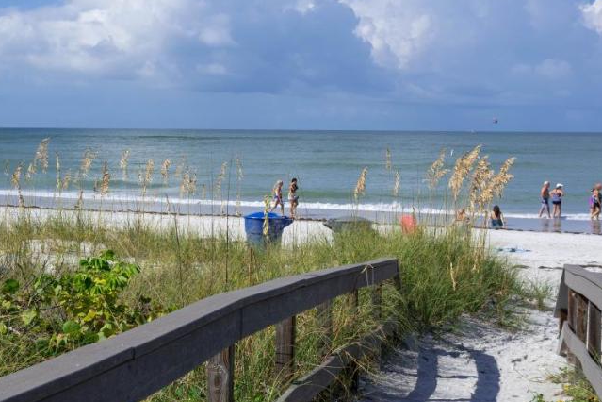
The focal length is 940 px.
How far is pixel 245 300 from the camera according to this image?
400 cm

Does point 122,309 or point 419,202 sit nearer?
point 122,309

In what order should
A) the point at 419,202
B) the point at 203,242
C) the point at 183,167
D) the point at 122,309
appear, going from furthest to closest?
the point at 419,202 > the point at 183,167 > the point at 203,242 > the point at 122,309

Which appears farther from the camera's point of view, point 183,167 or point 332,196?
point 332,196

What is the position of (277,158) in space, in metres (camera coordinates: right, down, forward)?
(-1.83, -3.38, 73.90)

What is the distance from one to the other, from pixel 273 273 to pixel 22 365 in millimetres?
3057

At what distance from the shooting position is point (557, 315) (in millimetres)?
8174

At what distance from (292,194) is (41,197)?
29.4 ft

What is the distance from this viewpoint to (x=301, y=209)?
1276 inches

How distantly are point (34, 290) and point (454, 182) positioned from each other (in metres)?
5.19

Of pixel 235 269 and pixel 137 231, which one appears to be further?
pixel 137 231

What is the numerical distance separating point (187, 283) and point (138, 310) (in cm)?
154

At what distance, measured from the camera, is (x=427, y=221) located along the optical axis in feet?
34.2

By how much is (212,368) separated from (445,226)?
21.6 ft

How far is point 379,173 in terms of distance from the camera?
55.2 m

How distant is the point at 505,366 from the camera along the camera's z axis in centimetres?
770

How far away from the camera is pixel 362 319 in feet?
22.5

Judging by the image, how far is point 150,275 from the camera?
281 inches

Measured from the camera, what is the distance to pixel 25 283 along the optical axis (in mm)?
6099

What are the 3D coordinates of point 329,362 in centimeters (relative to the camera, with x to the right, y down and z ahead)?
(17, 94, 556)

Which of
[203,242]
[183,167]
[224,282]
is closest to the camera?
[224,282]

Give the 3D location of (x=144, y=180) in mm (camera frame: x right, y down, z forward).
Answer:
(-1747, -231, 10610)

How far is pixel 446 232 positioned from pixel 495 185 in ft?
2.61
